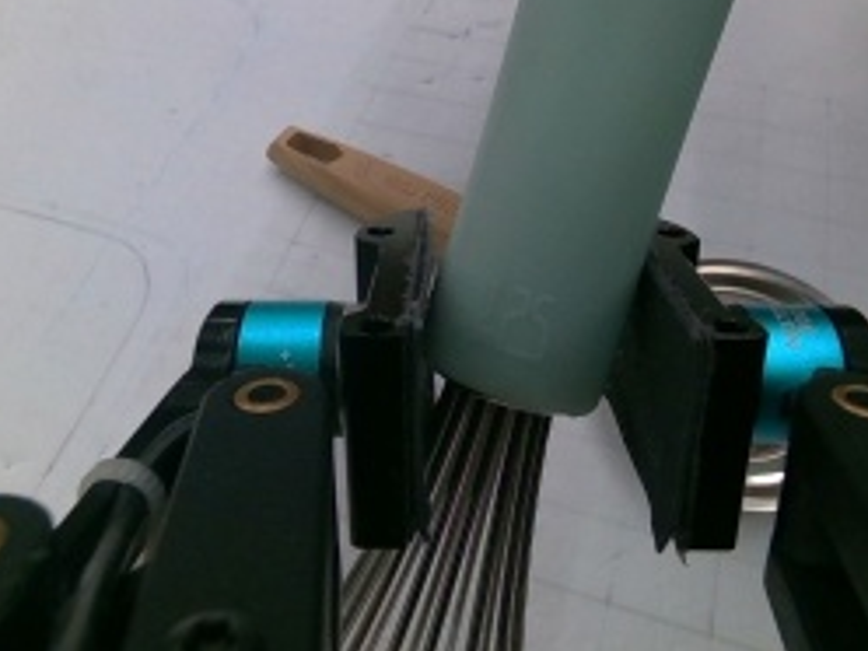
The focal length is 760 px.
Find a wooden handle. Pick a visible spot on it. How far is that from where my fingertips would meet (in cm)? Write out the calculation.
Where the fingertips would meet: at (509, 287), depth: about 11.4 cm
Wooden handle: at (355, 176), depth: about 24.5 cm
Forward = object depth - fingertip depth = 24.5 - 11.4 = 13.1 cm
Right of the fingertips: about -3.8 cm
Down from the fingertips: about -2.7 cm
Distance = sqrt(forward^2 + right^2 + down^2) = sqrt(13.1^2 + (-3.8)^2 + (-2.7)^2) = 13.9 cm
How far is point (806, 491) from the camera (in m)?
0.067
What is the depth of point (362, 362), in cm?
7.7
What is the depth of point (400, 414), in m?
0.078
